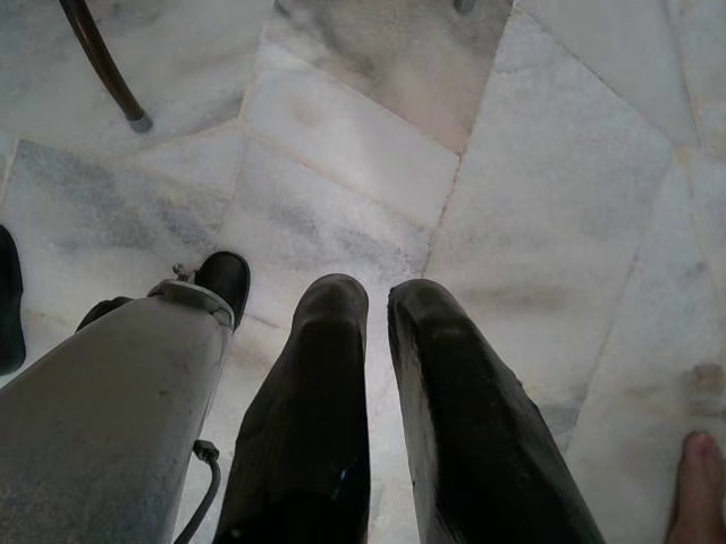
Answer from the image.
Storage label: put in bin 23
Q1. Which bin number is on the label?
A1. The label says bin 23.

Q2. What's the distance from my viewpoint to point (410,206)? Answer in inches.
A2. ~26.0 in

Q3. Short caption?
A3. Black gripper fingers above stone floor

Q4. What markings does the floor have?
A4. It has cloudy grey streaks and thin seams between irregular slabs.

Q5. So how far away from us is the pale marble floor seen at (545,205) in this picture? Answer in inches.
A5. ~27.3 in

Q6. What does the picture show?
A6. Two dark gripper fingers point down over a pale stone floor, with a grey cylindrical part at the left and part of a bare foot at the lower right.

